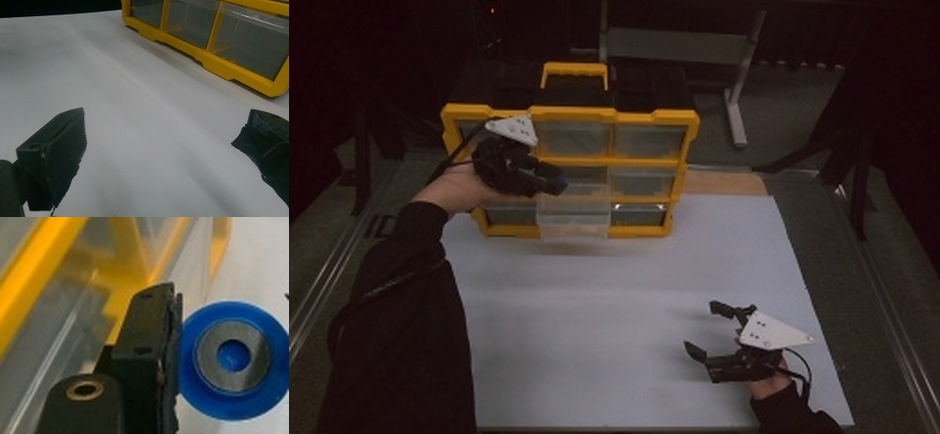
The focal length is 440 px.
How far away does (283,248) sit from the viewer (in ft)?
0.596

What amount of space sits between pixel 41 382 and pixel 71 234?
68 millimetres

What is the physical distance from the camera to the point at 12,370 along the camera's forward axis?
178mm

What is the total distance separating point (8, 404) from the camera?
173 millimetres

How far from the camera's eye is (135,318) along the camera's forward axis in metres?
0.090

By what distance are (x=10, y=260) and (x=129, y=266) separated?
10.7 cm

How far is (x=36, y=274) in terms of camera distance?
0.149 m

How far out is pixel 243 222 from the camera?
0.589 ft

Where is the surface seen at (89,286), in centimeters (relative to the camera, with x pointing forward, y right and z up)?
(24.6, -3.0, 2.2)

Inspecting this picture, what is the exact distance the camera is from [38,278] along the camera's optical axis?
0.150 metres

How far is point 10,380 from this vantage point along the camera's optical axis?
17.5cm

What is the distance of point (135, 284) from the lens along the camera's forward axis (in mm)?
251

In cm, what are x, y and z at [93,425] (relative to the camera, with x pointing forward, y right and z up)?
(6.5, -0.7, -1.4)

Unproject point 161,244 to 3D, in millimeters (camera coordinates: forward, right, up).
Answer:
(240, 10, 45)
